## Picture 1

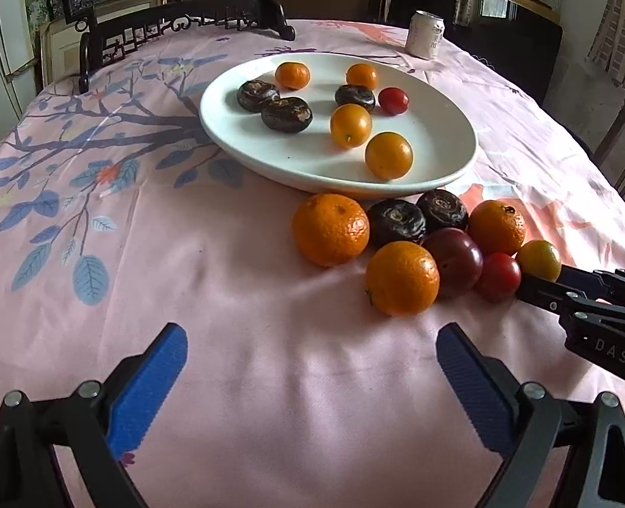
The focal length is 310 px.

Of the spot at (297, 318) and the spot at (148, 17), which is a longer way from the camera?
the spot at (148, 17)
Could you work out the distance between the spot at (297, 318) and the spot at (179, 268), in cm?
about 7.7 cm
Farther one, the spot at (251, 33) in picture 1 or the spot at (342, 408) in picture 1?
the spot at (251, 33) in picture 1
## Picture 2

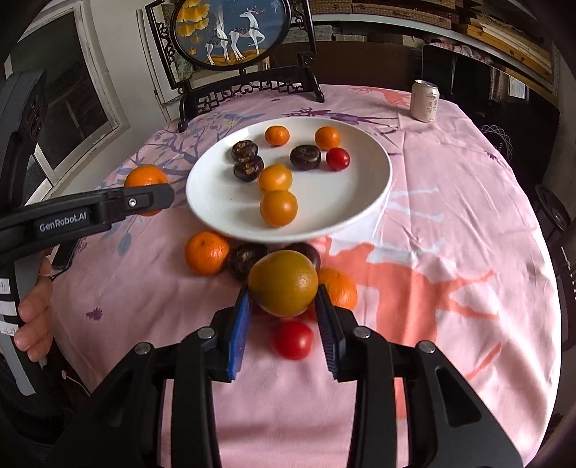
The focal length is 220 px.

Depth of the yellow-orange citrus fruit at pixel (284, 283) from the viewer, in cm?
about 10.3 cm
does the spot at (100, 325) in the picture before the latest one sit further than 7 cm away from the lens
yes
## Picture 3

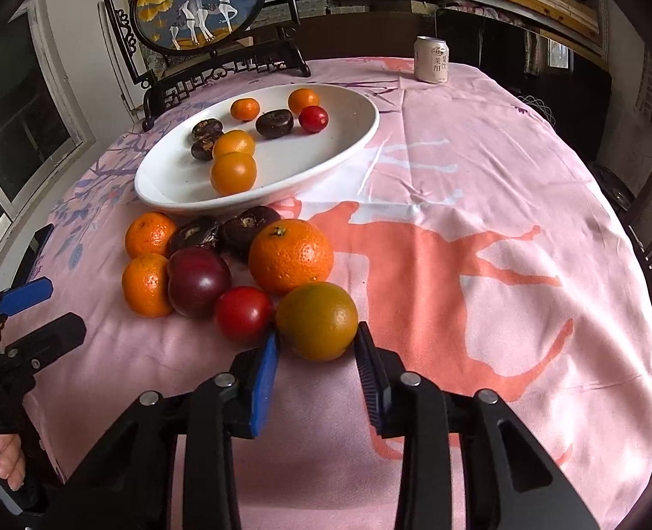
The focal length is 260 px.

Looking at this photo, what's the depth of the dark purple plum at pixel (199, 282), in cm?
about 12.6 cm
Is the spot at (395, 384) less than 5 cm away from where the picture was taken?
no
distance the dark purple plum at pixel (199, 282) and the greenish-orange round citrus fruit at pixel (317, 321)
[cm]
about 6.7 cm
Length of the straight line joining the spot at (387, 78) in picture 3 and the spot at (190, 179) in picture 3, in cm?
about 37.9 cm
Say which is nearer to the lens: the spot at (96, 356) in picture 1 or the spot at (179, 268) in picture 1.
the spot at (96, 356) in picture 1
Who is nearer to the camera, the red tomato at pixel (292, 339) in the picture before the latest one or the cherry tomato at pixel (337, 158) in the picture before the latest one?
the red tomato
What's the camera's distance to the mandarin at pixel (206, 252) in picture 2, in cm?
about 19.0 cm
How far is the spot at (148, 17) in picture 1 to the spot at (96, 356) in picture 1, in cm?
about 53.3 cm
